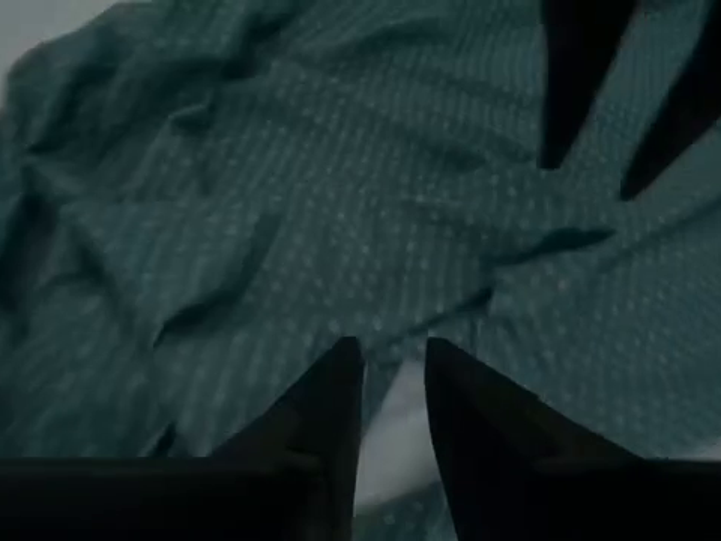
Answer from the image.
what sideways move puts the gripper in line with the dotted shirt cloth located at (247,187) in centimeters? It comes to 6.6 cm left.
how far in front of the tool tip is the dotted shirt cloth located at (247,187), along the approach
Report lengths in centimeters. 14.1 cm along the approach axis.
